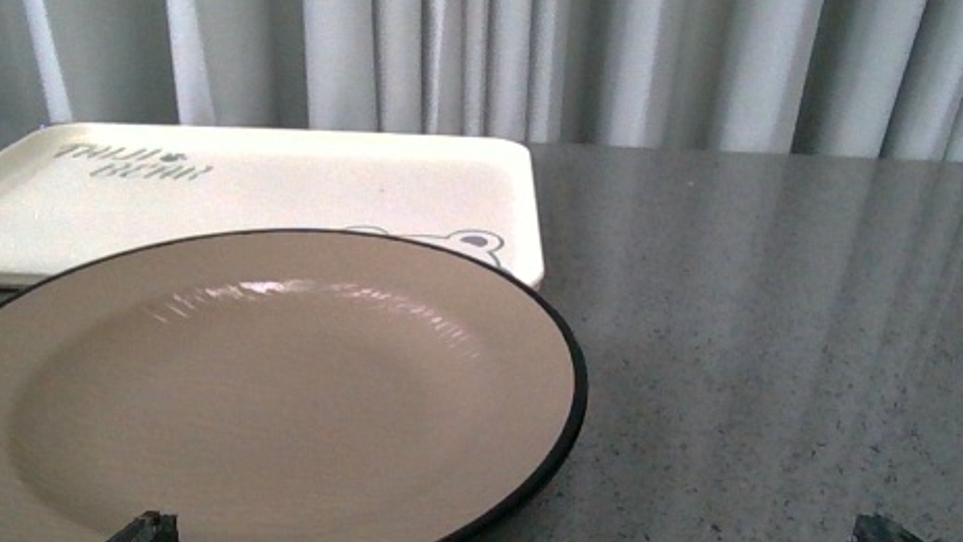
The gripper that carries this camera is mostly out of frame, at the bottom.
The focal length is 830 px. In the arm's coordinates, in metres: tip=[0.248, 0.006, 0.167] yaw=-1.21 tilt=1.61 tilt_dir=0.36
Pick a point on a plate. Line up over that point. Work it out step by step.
Plate: at (243, 405)
Going straight down, the gripper lands: below the image
Error right in the image: about -0.082 m
Error up in the image: about 0.193 m
Image right, in the arm's axes = (cos(yaw), sin(yaw)) = (cos(-1.21), sin(-1.21)) = (0.353, -0.936)
Image up, in the arm's axes = (-sin(yaw), cos(yaw)) = (0.936, 0.353)
Move = error right * image right + error up * image up = -0.082 * (0.353, -0.936) + 0.193 * (0.936, 0.353) = (0.152, 0.145) m
Goal = tip + move = (0.248, 0.006) + (0.152, 0.145) = (0.400, 0.151) m
Distance to move = sqrt(0.152^2 + 0.145^2) = 0.210 m
Lined up before moving (within 0.02 m)? 0.210 >= 0.02, so no
